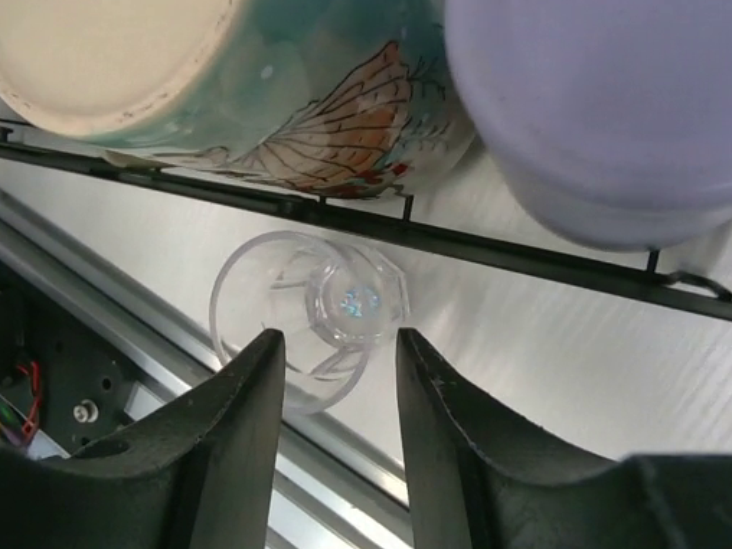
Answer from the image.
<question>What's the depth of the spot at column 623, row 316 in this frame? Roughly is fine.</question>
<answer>22 centimetres</answer>
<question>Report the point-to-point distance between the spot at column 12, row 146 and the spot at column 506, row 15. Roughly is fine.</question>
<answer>24 centimetres</answer>
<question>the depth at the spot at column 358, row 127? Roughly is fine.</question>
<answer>14 centimetres</answer>
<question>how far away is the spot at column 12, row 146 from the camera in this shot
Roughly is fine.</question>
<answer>24 centimetres</answer>
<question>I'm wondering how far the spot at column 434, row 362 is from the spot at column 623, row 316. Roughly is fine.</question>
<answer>13 centimetres</answer>
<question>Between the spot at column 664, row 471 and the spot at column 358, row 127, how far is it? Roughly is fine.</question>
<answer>11 centimetres</answer>
